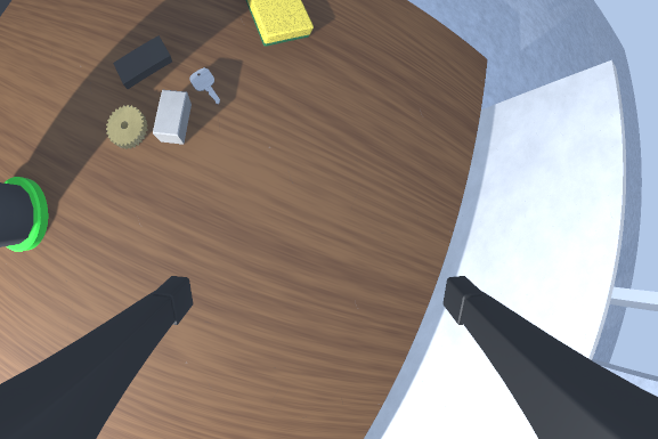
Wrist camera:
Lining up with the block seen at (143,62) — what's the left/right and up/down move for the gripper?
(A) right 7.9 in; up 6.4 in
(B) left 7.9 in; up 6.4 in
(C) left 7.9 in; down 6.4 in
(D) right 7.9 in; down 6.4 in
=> B
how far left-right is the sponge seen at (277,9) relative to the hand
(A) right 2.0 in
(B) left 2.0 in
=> B
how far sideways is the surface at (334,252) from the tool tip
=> Right 0.8 in.
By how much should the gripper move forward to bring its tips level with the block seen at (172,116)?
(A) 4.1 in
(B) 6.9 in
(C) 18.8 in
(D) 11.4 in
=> B
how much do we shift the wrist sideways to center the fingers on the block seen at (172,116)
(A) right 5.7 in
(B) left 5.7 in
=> B
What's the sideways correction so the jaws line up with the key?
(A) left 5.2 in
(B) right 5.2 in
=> A
